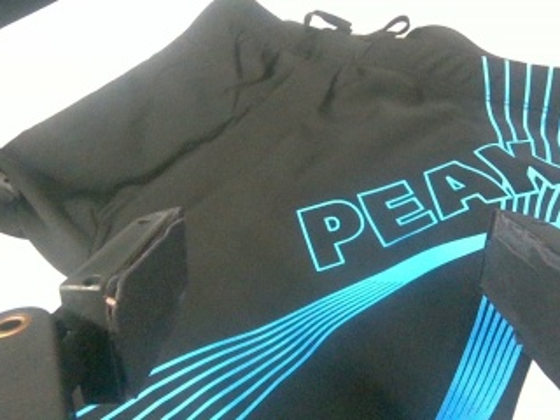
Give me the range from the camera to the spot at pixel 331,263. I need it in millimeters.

about 186 millimeters

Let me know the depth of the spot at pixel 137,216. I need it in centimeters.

about 23.3 centimeters

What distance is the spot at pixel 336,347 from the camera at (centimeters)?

about 15.9 centimeters

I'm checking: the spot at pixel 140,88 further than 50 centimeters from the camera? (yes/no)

no

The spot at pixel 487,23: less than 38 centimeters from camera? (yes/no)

yes

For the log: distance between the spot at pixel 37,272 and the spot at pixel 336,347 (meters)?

about 0.178 meters

